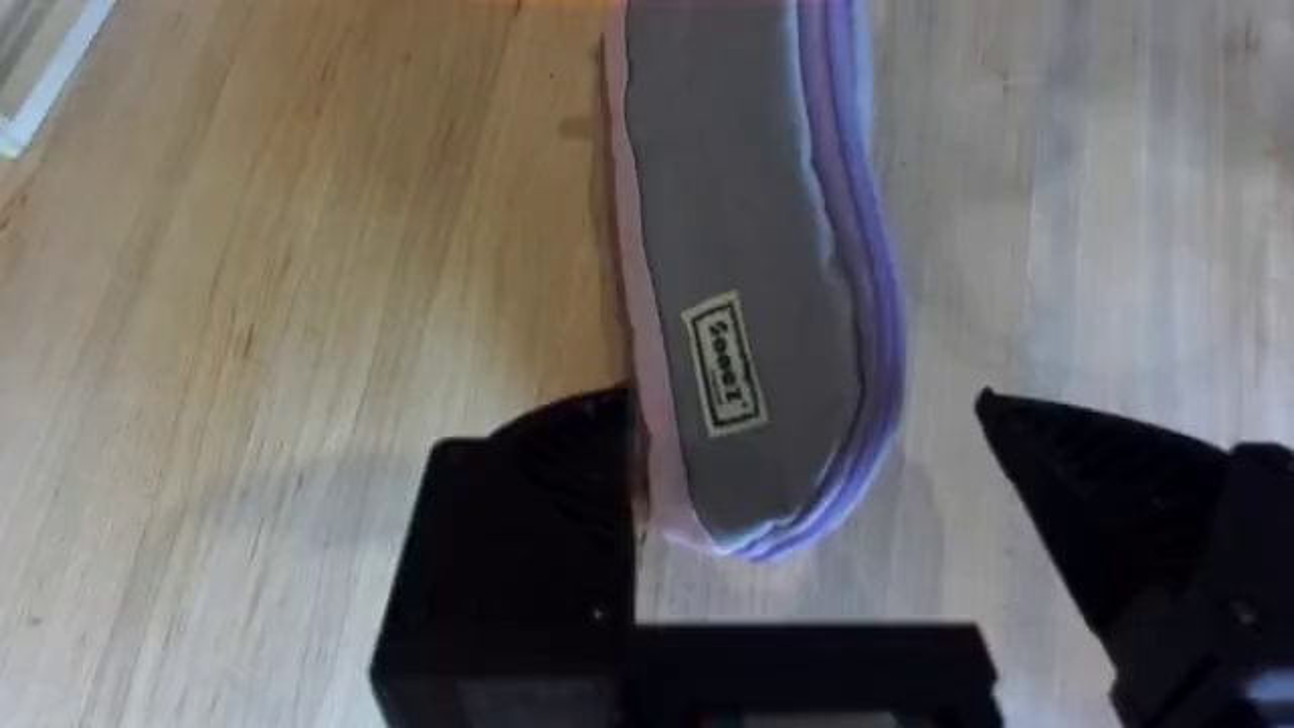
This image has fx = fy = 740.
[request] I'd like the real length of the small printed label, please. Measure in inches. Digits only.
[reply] 1.6
